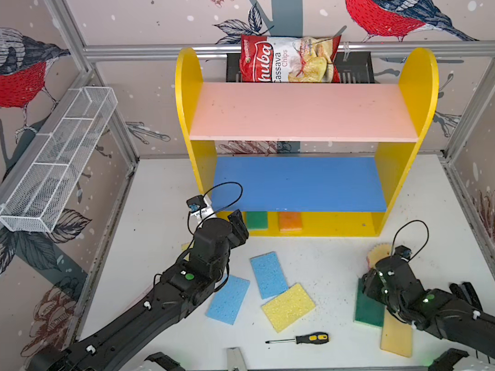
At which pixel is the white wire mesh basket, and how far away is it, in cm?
(40, 197), 72.1 cm
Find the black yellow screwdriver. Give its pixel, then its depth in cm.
(315, 337), 81.0 cm
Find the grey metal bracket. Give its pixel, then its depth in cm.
(235, 359), 77.7 cm
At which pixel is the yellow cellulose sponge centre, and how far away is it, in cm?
(289, 305), 87.0 cm
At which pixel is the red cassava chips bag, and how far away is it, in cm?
(264, 59), 88.4 cm
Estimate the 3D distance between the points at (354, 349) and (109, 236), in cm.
81.2
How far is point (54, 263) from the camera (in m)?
0.848
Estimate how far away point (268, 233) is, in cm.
100.3
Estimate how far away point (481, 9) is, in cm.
88.4
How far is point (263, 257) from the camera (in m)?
0.960
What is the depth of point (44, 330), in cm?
80.4
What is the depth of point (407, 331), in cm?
82.8
